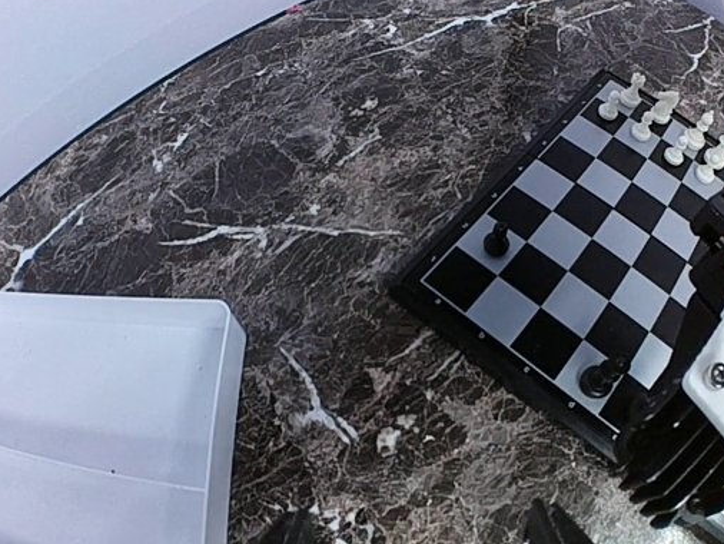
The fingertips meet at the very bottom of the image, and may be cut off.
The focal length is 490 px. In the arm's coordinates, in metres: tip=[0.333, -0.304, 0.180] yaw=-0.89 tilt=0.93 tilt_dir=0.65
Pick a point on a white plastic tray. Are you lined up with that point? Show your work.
White plastic tray: at (102, 398)
Where the gripper would land if lowered straight down: (407, 528)
Offset right in the picture ~ -0.191 m
Offset up in the picture ~ 0.062 m
Picture right, in the arm's axes = (cos(yaw), sin(yaw)) = (cos(-0.89), sin(-0.89)) = (0.629, -0.777)
Picture up, in the arm's axes = (-sin(yaw), cos(yaw)) = (0.777, 0.629)
Move = offset right * picture right + offset up * picture up = -0.191 * (0.629, -0.777) + 0.062 * (0.777, 0.629) = (-0.072, 0.187) m
New position = tip + move = (0.333, -0.304) + (-0.072, 0.187) = (0.261, -0.117) m
Distance to move = sqrt((-0.072)**2 + 0.187**2) = 0.200 m
Lined up (within 0.02 m)? 0.200 >= 0.02, so no
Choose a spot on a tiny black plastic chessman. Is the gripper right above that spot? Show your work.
Tiny black plastic chessman: at (497, 244)
Where the gripper would land if lowered straight down: (407, 528)
Offset right in the picture ~ 0.055 m
Offset up in the picture ~ 0.158 m
Picture right, in the arm's axes = (cos(yaw), sin(yaw)) = (cos(-0.89), sin(-0.89)) = (0.629, -0.777)
Picture up, in the arm's axes = (-sin(yaw), cos(yaw)) = (0.777, 0.629)
Move = offset right * picture right + offset up * picture up = 0.055 * (0.629, -0.777) + 0.158 * (0.777, 0.629) = (0.157, 0.057) m
New position = tip + move = (0.333, -0.304) + (0.157, 0.057) = (0.490, -0.247) m
Distance to move = sqrt(0.157**2 + 0.057**2) = 0.167 m
Lined up (within 0.02 m)? 0.167 >= 0.02, so no
